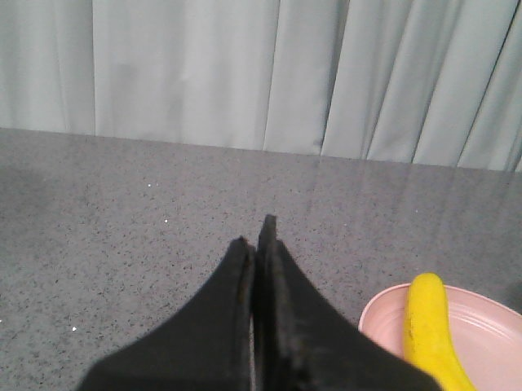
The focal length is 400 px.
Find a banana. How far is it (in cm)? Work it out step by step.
Pixel: (428, 326)
Opposite edges: (404, 345), (450, 331)
Apparent span = √((450 − 404)² + (345 − 331)²) = 48 px
Physical span ≈ 4.1 cm
Depth = focal length × physical span / apparent span = 400 × 4.1 / 48 = 34.2 cm
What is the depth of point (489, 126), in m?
0.792
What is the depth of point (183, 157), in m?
0.711
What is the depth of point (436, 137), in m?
0.795
